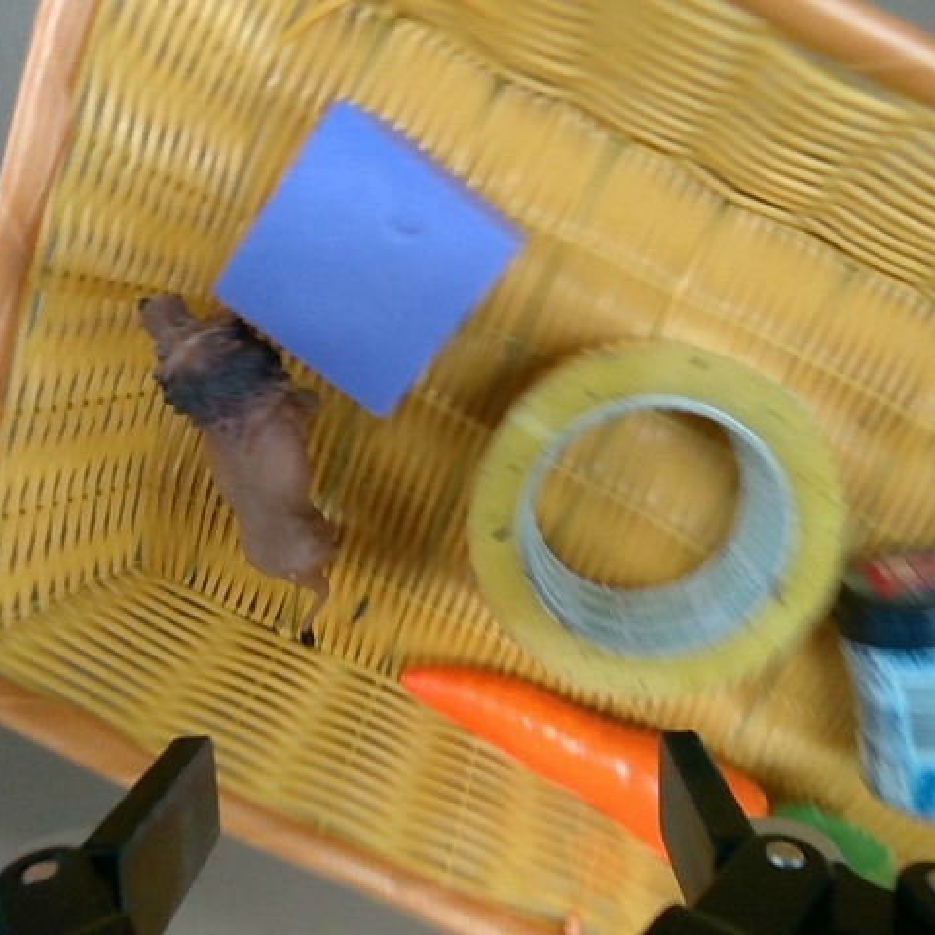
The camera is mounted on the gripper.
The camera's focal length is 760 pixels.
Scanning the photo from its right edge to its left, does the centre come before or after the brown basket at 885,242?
After
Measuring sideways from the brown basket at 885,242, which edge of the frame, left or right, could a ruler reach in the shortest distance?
Right
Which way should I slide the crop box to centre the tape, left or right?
Right
